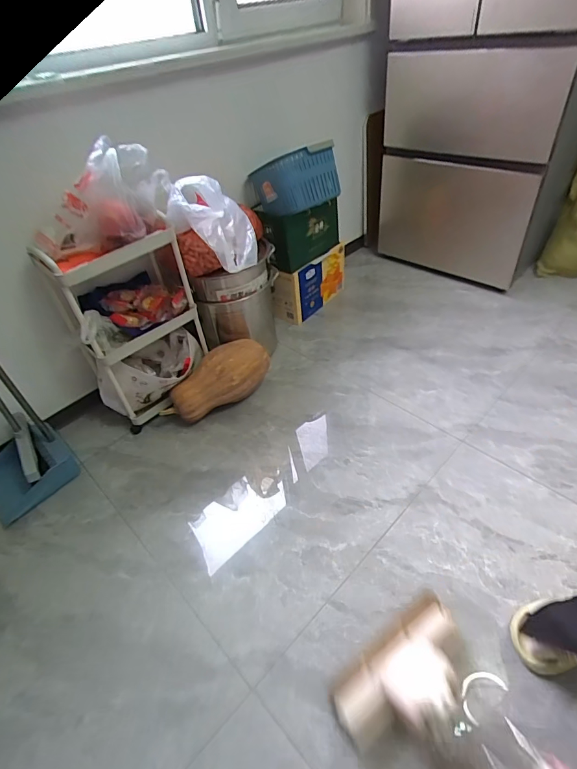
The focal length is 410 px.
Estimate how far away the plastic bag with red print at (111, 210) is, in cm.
94.6
